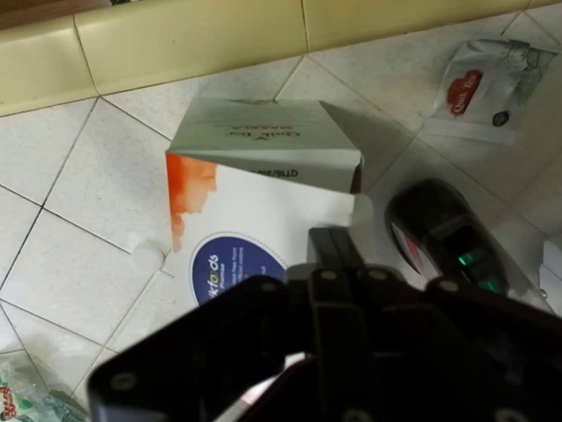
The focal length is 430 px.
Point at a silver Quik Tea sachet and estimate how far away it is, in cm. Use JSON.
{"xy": [484, 93], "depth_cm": 31.5}
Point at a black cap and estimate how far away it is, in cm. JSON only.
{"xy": [443, 228], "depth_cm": 28.6}
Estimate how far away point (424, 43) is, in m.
0.306
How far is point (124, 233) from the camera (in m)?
0.369
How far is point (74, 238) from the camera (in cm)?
37.0
